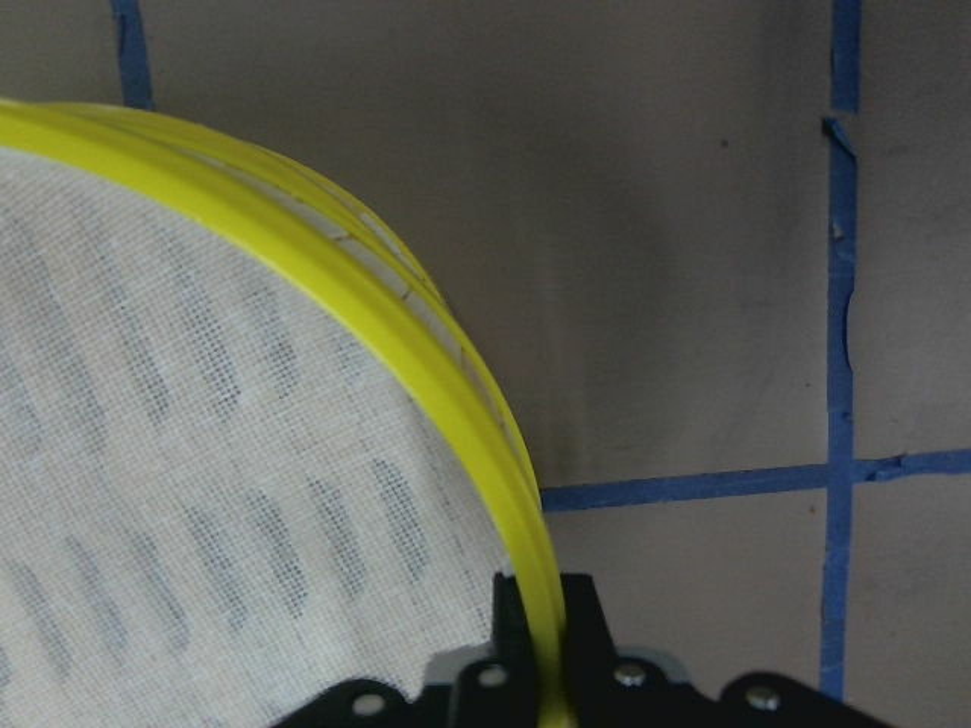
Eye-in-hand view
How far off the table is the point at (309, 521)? Its height is 0.089 metres.
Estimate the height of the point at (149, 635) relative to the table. It's 0.083 metres up.
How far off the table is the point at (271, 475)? Its height is 0.088 metres.
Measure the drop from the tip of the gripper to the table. The tips are 0.106 metres up.
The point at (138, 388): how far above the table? It's 0.087 metres up.
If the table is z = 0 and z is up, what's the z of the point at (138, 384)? It's 0.087 metres up.
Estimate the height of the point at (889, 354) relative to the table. It's 0.000 metres up.
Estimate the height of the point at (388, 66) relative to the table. Its height is 0.000 metres.
